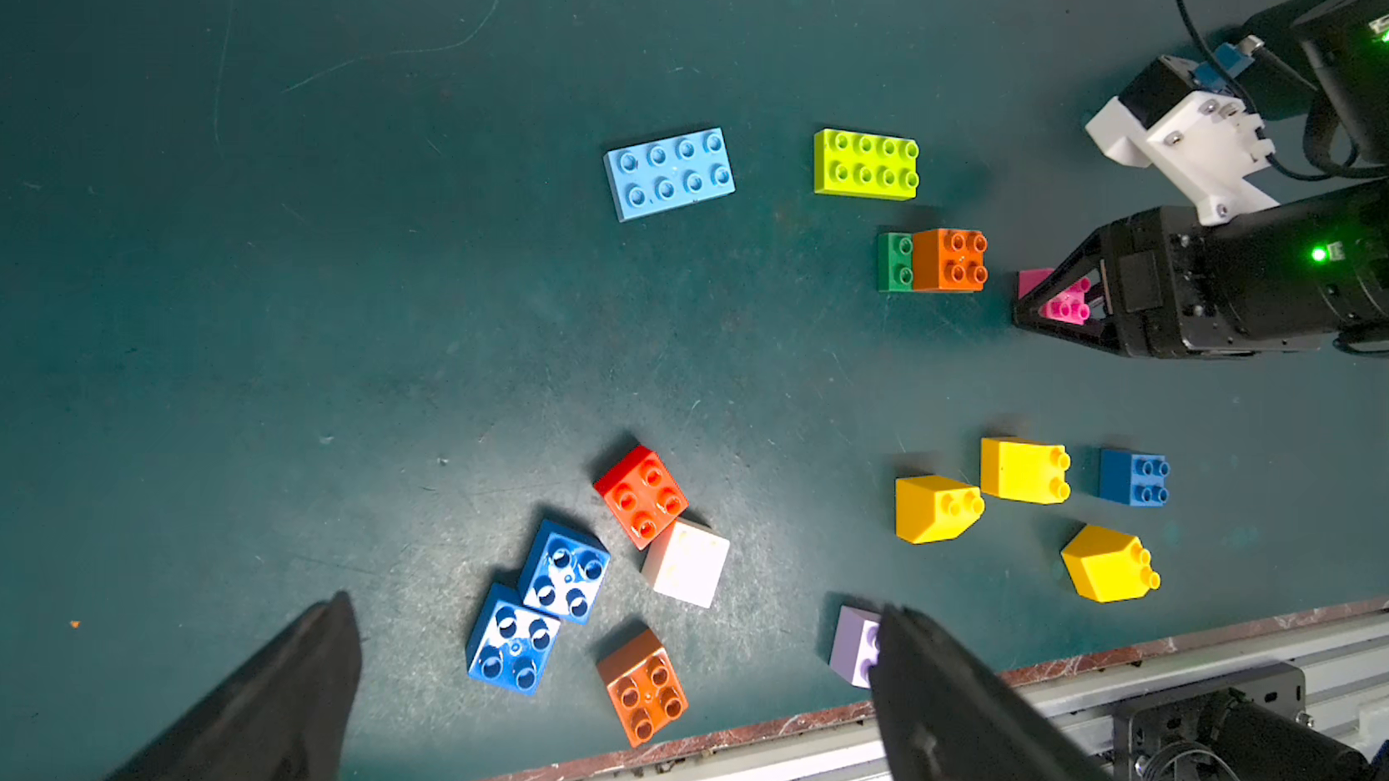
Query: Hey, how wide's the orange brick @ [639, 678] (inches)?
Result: 1.3 in.
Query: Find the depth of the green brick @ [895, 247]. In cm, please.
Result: 31.5 cm.
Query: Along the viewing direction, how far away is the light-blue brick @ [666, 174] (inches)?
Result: 10.8 in.
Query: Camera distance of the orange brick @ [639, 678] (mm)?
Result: 265 mm.
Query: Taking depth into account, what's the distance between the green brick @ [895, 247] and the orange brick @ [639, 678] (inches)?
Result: 9.9 in.
